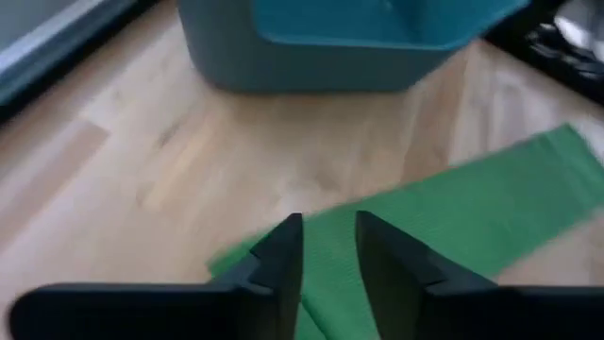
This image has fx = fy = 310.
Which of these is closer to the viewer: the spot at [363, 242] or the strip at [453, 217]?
the spot at [363, 242]
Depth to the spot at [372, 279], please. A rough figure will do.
~9 cm
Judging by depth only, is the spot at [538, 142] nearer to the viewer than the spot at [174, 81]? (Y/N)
N
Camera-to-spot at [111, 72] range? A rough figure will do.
~24 cm
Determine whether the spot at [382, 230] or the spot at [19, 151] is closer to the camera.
the spot at [382, 230]
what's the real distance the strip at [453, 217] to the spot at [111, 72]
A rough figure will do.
~31 cm
